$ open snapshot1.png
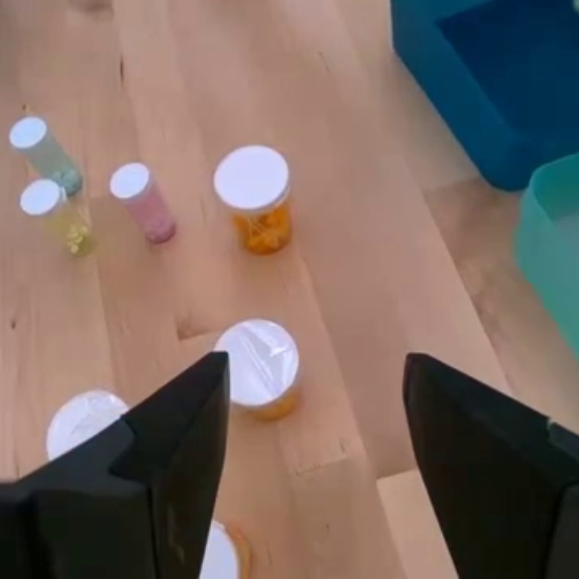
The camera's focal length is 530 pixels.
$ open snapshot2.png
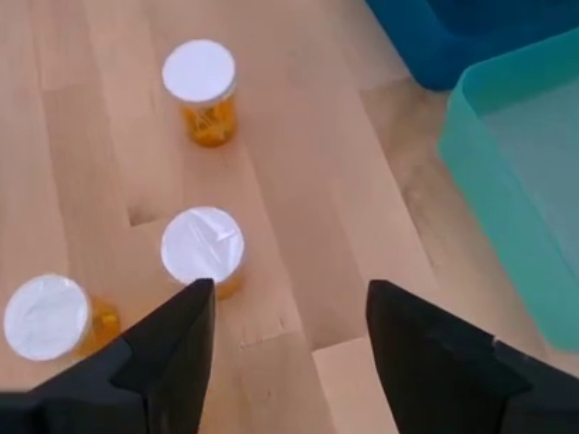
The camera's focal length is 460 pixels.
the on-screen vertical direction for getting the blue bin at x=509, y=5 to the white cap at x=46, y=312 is down
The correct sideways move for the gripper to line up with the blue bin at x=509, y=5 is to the right.
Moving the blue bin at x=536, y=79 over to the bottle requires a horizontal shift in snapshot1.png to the left.
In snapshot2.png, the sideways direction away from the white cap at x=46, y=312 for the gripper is right.
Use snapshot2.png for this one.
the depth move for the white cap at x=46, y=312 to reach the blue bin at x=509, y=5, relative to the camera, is farther
